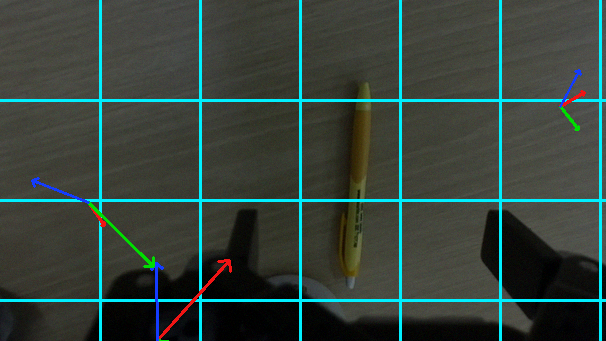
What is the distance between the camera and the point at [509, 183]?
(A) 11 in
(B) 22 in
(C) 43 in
A
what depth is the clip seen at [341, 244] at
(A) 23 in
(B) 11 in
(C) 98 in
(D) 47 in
B
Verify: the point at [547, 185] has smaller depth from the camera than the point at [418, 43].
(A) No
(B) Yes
A
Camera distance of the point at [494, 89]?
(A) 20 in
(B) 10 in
B
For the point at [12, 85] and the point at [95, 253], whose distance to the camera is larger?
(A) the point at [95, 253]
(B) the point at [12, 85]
A
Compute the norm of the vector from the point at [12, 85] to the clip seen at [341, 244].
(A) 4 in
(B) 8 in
B
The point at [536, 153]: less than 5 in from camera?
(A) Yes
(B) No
B
